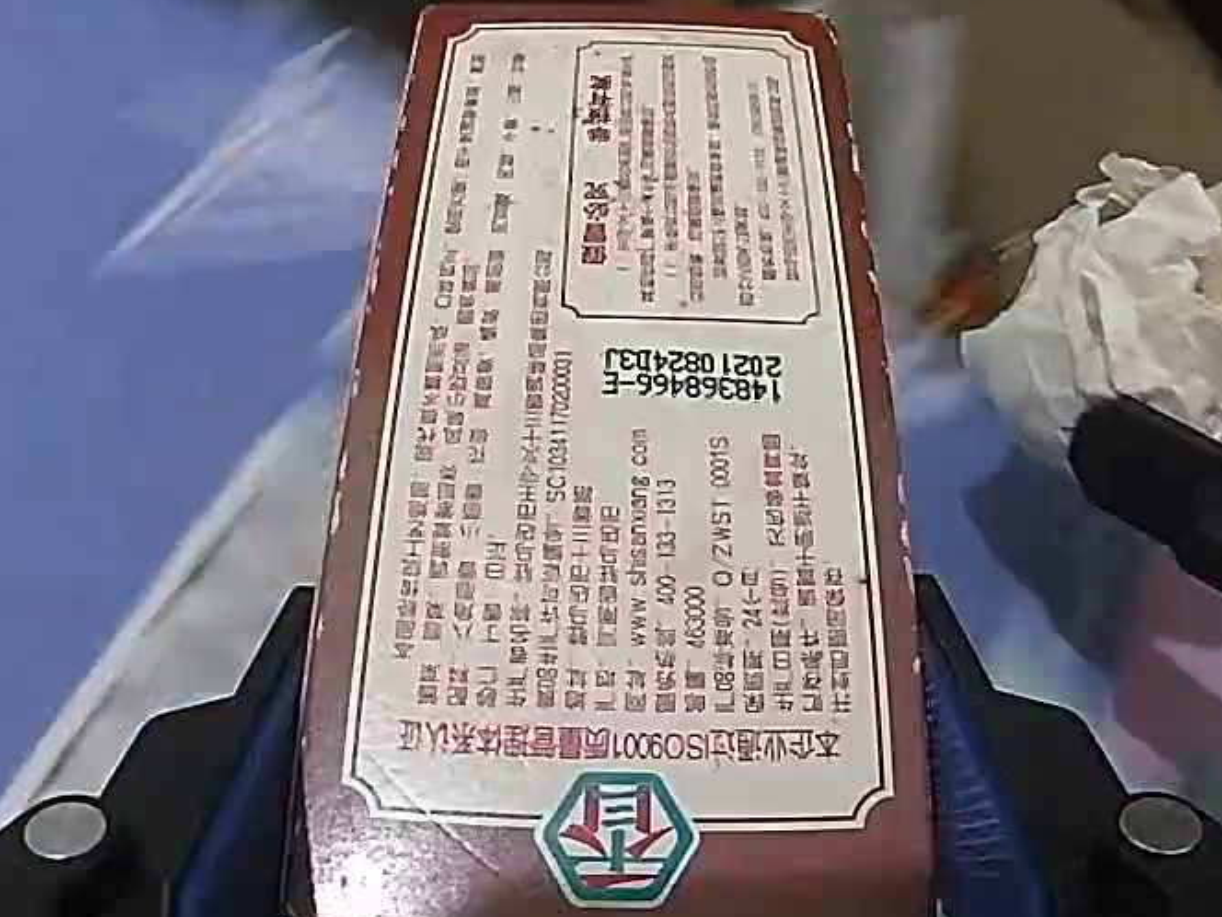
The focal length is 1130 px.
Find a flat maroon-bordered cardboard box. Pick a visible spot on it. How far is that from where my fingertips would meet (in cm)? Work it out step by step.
Where the fingertips would meet: at (615, 634), depth ≈ 13.1 cm
Flat maroon-bordered cardboard box: at (621, 466), depth ≈ 11.0 cm
Ahead = object depth - fingertip depth = 11.0 - 13.1 = -2.1 cm
Right of the fingertips ≈ 0.1 cm
Down from the fingertips ≈ -2.2 cm
Total distance = √(ahead² + right² + down²) = √((-2.1)² + 0.1² + (-2.2)²) = 3.0 cm
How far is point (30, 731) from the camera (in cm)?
17.6
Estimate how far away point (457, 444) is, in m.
0.112
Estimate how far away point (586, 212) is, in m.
0.128
